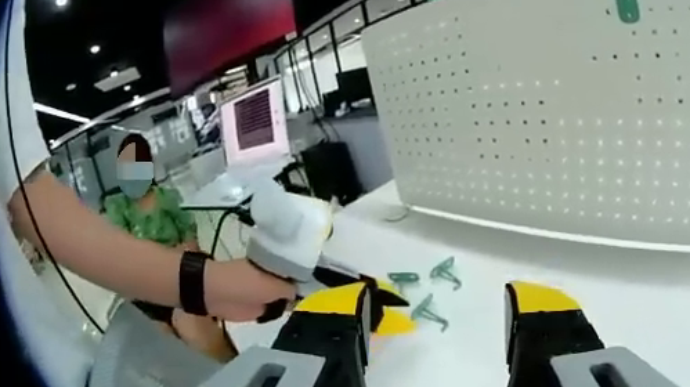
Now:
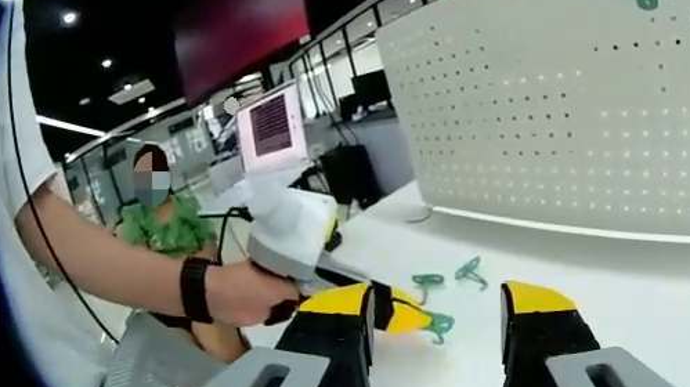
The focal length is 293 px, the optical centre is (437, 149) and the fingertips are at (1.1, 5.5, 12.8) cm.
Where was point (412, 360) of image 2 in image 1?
[395, 356]
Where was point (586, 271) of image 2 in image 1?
[561, 274]
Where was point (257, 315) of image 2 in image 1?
[251, 312]
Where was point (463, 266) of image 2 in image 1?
[438, 265]
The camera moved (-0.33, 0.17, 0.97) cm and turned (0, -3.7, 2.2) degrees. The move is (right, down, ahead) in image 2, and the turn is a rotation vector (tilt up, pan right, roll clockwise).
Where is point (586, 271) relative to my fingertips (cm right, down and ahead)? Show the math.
Same point in image 1: (561, 274)
Lens distortion: too large to triangulate
Estimated depth: about 30.7 cm
Right of the camera: about 18.6 cm
Down from the camera: about 15.2 cm
From the fingertips = (right, down, depth) - fingertips = (18.6, 15.2, 30.7) - (1.1, 5.5, 12.8) = (17.5, 9.7, 17.9) cm
If I closed now, would that point be between the fingertips? no
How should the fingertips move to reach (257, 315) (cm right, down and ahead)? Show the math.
Same point in image 1: (251, 312)
Lens distortion: too large to triangulate
Estimated depth: about 19.9 cm
Right of the camera: about -16.5 cm
Down from the camera: about 15.3 cm
From the fingertips = (right, down, depth) - fingertips = (-16.5, 15.3, 19.9) - (1.1, 5.5, 12.8) = (-17.6, 9.8, 7.1) cm
If I closed now, would that point be between the fingertips? no
